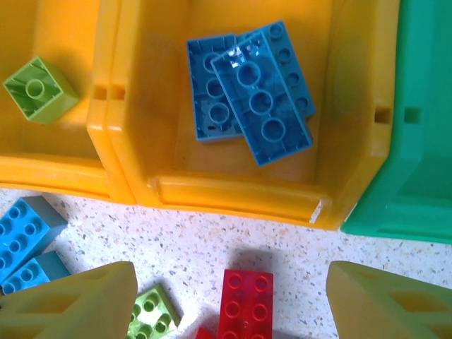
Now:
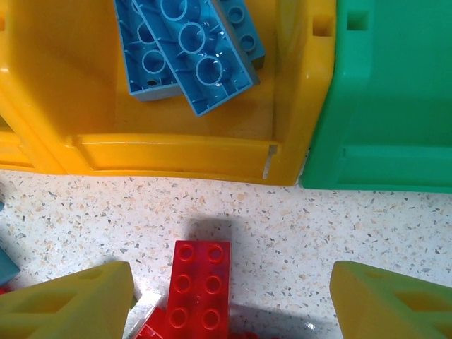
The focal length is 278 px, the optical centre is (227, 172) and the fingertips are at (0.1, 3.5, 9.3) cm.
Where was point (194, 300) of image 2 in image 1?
[242, 325]
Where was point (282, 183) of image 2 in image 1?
[326, 227]
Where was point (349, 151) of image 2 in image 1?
[390, 207]
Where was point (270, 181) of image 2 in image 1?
[316, 225]
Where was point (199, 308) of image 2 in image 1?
[247, 332]
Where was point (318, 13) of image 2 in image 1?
[380, 104]
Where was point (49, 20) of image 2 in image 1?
[146, 83]
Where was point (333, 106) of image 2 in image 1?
[386, 177]
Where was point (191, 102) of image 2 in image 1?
[255, 154]
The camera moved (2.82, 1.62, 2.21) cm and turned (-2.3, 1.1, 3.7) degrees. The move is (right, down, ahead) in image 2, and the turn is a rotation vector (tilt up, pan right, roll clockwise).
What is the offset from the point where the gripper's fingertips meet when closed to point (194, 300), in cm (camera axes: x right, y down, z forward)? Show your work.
Same point in image 1: (242, 325)
Lens distortion: small
With the camera's turn undone = (242, 325) rotated by (2.3, -1.1, -3.7) degrees = (246, 310)
Shift in x = 246 − 194 = 52 px
Pixels from centre = 246 − 227 = 19 px
Depth = (focal length × move right − pixels from centre × move ahead) ÷ shift = (278 × 2.82 − 19 × 2.21) ÷ 52 = (783.96 − 41.99) ÷ 52 = 741.97 ÷ 52 = 14.3 cm
Right of the camera = (x − centre x) × depth ÷ focal length = (194 − 227) × 14.3 ÷ 278 = -1.7 cm
Down from the camera = (y − centre y) × depth ÷ focal length = (300 − 172) × 14.3 ÷ 278 = 6.6 cm
From the fingertips = (right, down, depth) − fingertips = (-1.7, 6.6, 14.3) − (0.1, 3.5, 9.3) = (-1.8, 3.1, 5.0) cm
If I closed now, would that point be between the fingertips? no
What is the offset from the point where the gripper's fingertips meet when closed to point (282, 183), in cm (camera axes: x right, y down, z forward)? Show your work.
Same point in image 1: (326, 227)
Lens distortion: small
With the camera's turn undone = (326, 227) rotated by (2.3, -1.1, -3.7) degrees = (322, 209)
Shift in x = 322 − 282 = 40 px
Pixels from centre = 322 − 227 = 95 px
Depth = (focal length × move right − pixels from centre × move ahead) ÷ shift = (278 × 2.82 − 95 × 2.21) ÷ 40 = (783.96 − 209.95) ÷ 40 = 574.01 ÷ 40 = 14.4 cm
Right of the camera = (x − centre x) × depth ÷ focal length = (282 − 227) × 14.4 ÷ 278 = 2.8 cm
Down from the camera = (y − centre y) × depth ÷ focal length = (183 − 172) × 14.4 ÷ 278 = 0.6 cm
From the fingertips = (right, down, depth) − fingertips = (2.8, 0.6, 14.4) − (0.1, 3.5, 9.3) = (2.7, -2.9, 5.1) cm
If I closed now, would that point be between the fingertips? no
